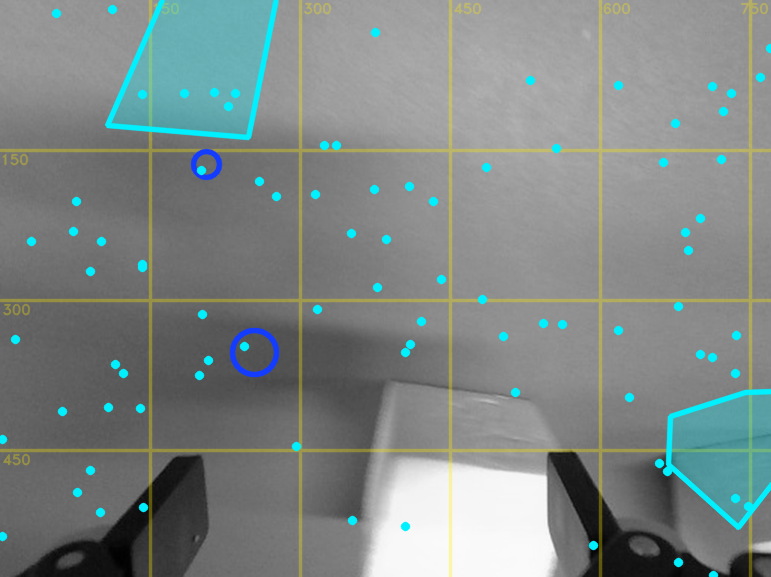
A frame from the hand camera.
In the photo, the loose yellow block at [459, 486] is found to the right of the gripper.
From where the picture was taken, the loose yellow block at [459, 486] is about 18 centimeters away.
